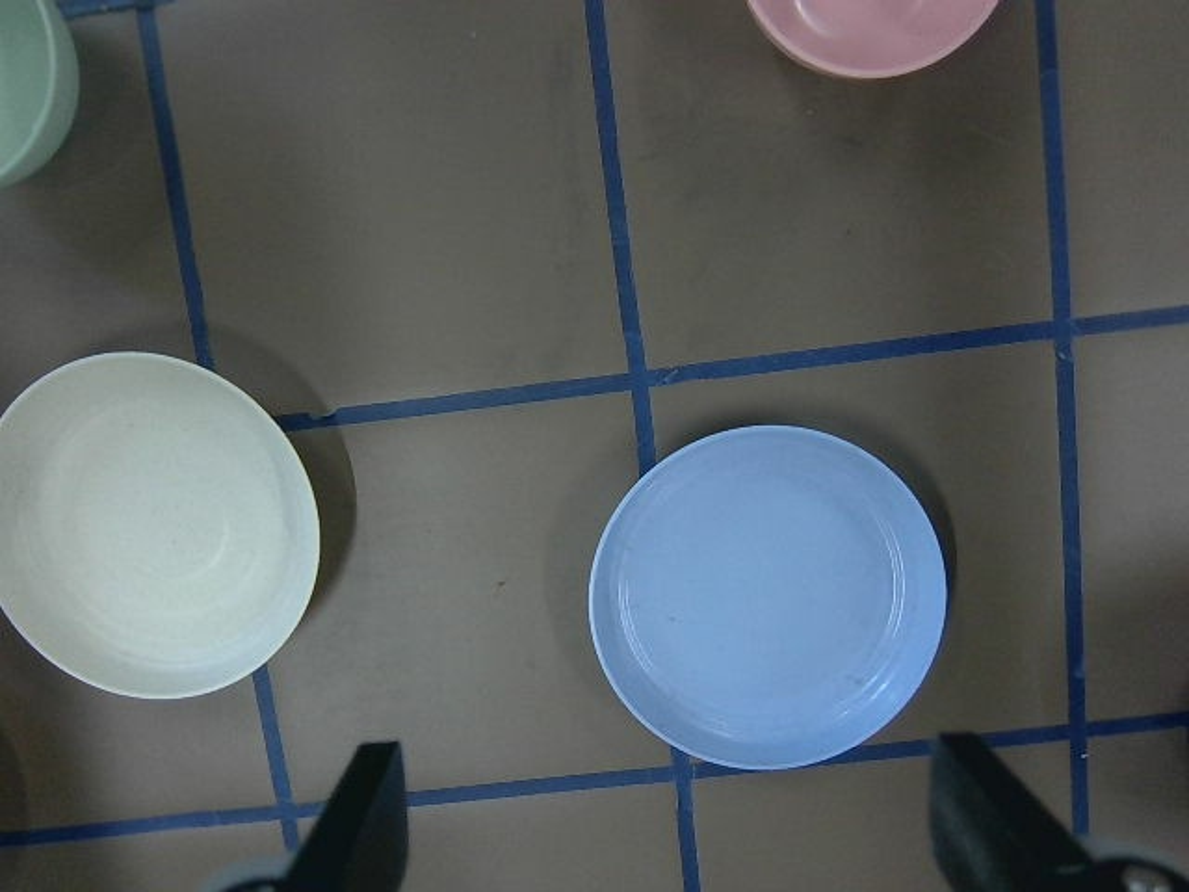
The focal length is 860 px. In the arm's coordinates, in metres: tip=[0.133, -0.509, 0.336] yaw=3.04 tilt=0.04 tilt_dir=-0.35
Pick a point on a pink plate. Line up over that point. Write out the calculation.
Pink plate: at (848, 38)
Going straight down, the gripper lands at: (643, 499)
Offset right in the image ~ 0.111 m
Offset up in the image ~ 0.246 m
Image right, in the arm's axes = (cos(yaw), sin(yaw)) = (cos(3.04), sin(3.04)) = (-0.995, 0.101)
Image up, in the arm's axes = (-sin(yaw), cos(yaw)) = (-0.101, -0.995)
Move = offset right * image right + offset up * image up = 0.111 * (-0.995, 0.101) + 0.246 * (-0.101, -0.995) = (-0.135, -0.234) m
Target = tip + move = (0.133, -0.509) + (-0.135, -0.234) = (-0.002, -0.743) m
Distance to move = sqrt((-0.135)**2 + (-0.234)**2) = 0.270 m
Lined up to begin with (within 0.02 m)? 0.270 >= 0.02, so no
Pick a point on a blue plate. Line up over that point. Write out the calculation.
Blue plate: at (770, 571)
Going straight down, the gripper lands at: (643, 499)
Offset right in the image ~ 0.073 m
Offset up in the image ~ -0.045 m
Image right, in the arm's axes = (cos(yaw), sin(yaw)) = (cos(3.04), sin(3.04)) = (-0.995, 0.101)
Image up, in the arm's axes = (-sin(yaw), cos(yaw)) = (-0.101, -0.995)
Move = offset right * image right + offset up * image up = 0.073 * (-0.995, 0.101) + (-0.045) * (-0.101, -0.995) = (-0.068, 0.052) m
Target = tip + move = (0.133, -0.509) + (-0.068, 0.052) = (0.065, -0.457) m
Distance to move = sqrt((-0.068)**2 + 0.052**2) = 0.086 m
Lined up to begin with (within 0.02 m)? 0.086 >= 0.02, so no
